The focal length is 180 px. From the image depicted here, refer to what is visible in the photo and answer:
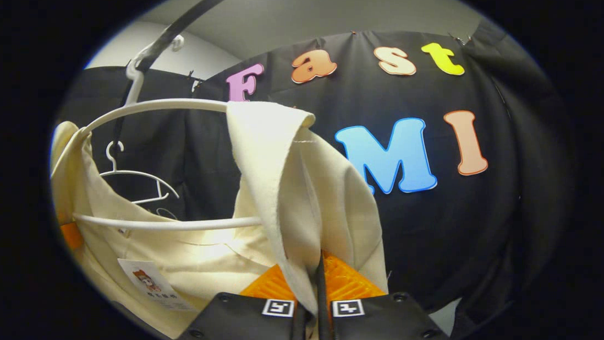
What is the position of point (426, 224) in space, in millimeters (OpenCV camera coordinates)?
(461, 227, 506)

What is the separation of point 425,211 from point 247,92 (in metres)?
1.02

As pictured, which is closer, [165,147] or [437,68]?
[437,68]

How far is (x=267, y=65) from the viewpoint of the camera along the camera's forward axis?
0.80m

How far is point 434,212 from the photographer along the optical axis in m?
0.50

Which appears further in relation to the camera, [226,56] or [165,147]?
[226,56]

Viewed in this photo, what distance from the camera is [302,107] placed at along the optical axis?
71.2 centimetres

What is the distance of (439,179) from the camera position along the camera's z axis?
1.632ft

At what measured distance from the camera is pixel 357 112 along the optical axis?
2.058 feet

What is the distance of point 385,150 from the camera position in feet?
1.89

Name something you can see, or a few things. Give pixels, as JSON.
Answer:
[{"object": "dark rail", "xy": [185, 18]}, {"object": "cream garment", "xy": [295, 183]}, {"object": "bare hanger", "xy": [135, 178]}, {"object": "label", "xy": [150, 290]}, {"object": "white hanger", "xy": [162, 106]}]

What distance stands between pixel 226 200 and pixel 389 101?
855 mm

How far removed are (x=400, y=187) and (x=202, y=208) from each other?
35.54 inches

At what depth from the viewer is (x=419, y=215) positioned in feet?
1.70

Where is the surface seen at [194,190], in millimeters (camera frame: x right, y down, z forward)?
(-575, 119, 808)

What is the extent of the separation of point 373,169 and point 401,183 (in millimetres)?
119

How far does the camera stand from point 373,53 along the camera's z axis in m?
0.61
